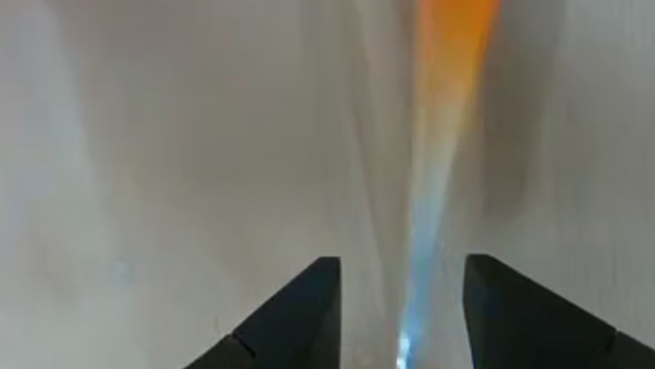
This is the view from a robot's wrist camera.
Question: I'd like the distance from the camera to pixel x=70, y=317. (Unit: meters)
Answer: Looks like 0.132 meters.

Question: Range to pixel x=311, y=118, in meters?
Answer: Approximately 0.110 meters.

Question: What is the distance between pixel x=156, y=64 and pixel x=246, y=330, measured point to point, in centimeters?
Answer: ~5.7 centimeters

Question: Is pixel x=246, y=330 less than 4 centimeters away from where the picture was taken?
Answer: no

